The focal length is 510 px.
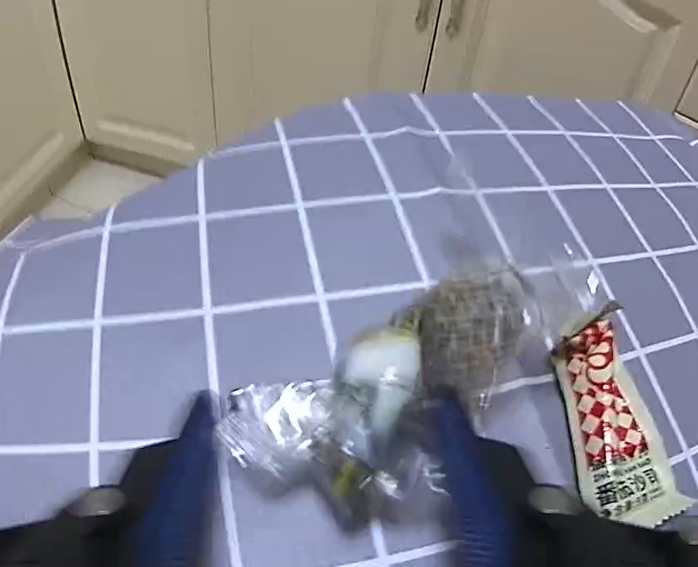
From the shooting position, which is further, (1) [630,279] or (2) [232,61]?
(2) [232,61]

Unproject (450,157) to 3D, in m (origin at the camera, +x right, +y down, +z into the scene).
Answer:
(0.041, -0.051, 0.201)

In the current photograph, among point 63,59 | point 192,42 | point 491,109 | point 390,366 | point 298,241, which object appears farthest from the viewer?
point 63,59

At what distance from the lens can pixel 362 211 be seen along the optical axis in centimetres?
17.7

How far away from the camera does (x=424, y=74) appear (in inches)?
30.78

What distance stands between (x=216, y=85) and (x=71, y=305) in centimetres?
89.3

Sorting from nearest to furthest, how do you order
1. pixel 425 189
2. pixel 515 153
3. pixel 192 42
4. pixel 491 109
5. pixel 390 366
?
pixel 390 366, pixel 425 189, pixel 515 153, pixel 491 109, pixel 192 42

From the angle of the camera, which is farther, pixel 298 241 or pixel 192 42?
pixel 192 42

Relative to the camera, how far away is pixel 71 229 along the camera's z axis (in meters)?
0.16

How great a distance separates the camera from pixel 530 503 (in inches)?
3.10

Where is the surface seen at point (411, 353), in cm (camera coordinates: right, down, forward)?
(1.5, 1.7, 12.2)

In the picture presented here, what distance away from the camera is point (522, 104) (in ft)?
0.78

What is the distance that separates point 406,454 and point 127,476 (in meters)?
0.06

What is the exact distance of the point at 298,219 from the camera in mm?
172

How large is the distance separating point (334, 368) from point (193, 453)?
51 millimetres

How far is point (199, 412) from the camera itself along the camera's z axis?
0.366ft

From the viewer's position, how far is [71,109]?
41.75 inches

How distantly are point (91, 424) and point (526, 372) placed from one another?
0.12 meters

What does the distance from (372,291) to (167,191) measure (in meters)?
0.08

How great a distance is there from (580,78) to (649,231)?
624 millimetres

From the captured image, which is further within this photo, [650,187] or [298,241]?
[650,187]

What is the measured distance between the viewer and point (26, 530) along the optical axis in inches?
2.61

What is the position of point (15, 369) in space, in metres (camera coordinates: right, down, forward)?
(-0.097, 0.026, 0.125)
